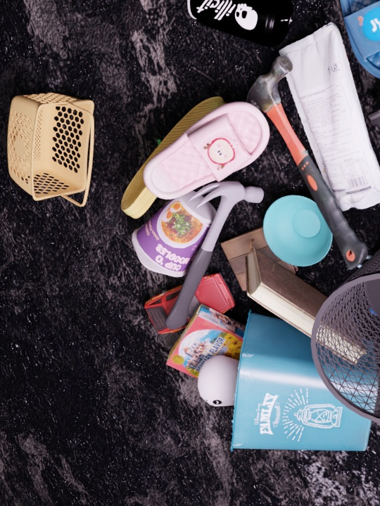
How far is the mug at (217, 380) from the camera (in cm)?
118.1
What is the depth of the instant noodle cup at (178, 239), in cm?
114.3
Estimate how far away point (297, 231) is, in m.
1.05
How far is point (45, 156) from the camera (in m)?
1.13
